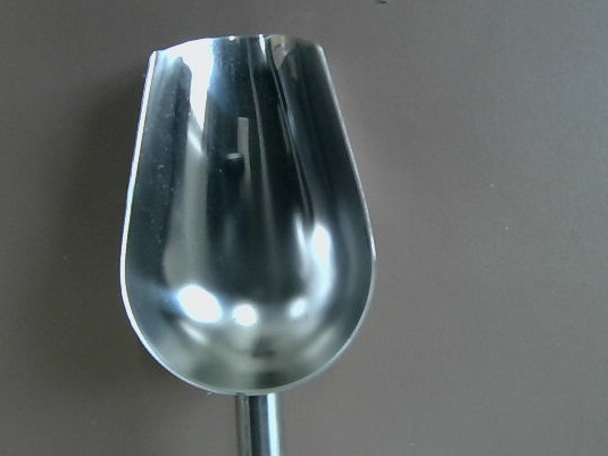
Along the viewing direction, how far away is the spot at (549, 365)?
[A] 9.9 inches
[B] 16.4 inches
[A]
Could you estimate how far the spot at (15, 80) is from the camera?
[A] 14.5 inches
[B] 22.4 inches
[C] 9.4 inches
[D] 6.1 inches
[C]
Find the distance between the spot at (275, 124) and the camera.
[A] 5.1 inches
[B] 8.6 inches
[B]
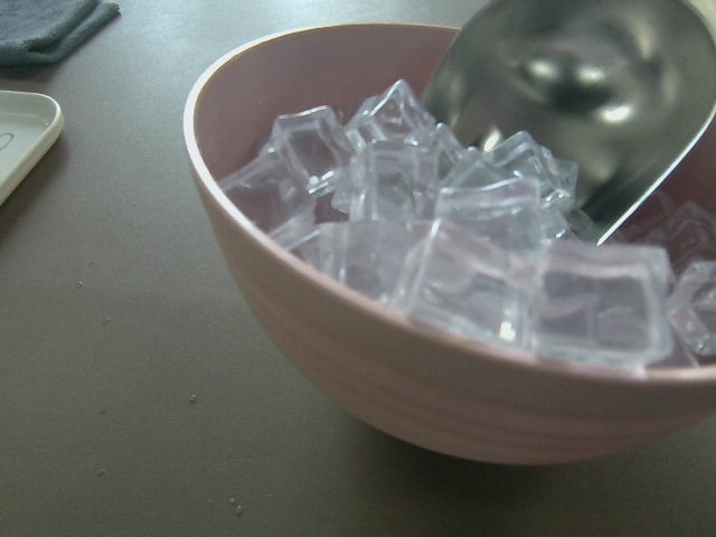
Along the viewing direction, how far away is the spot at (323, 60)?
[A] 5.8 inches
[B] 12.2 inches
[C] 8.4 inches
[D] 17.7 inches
[C]
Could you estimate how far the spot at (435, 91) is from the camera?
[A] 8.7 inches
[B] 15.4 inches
[A]
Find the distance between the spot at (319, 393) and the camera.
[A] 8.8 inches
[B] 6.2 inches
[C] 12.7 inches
[A]
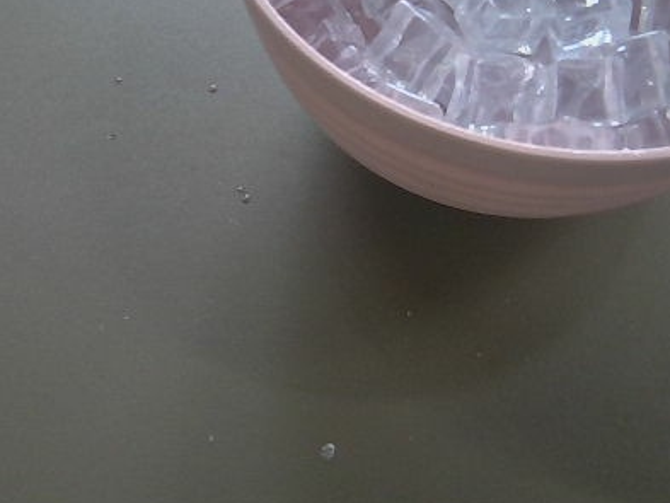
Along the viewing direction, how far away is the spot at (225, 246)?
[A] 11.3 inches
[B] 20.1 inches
[A]
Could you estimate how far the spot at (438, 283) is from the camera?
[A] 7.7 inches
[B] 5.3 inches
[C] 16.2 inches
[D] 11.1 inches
[D]
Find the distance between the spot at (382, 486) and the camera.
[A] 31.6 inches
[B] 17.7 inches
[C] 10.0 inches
[C]
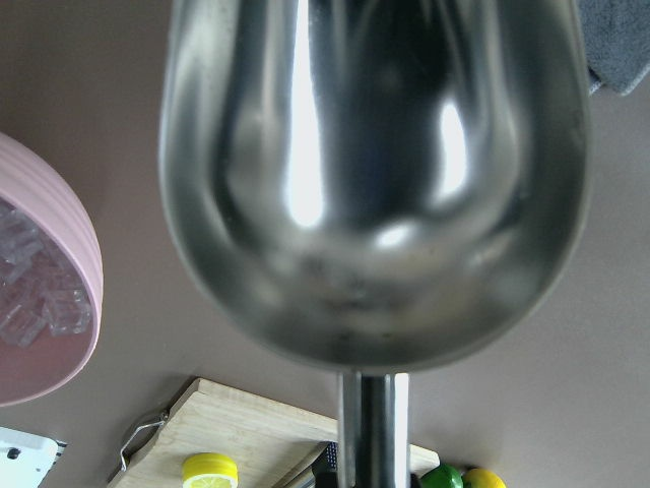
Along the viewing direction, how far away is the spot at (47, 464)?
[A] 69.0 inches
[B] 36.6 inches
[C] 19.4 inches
[C]
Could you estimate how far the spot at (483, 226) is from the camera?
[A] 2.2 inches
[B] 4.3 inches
[B]
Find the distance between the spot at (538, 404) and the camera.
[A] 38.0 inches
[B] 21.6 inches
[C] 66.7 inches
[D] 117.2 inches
[B]
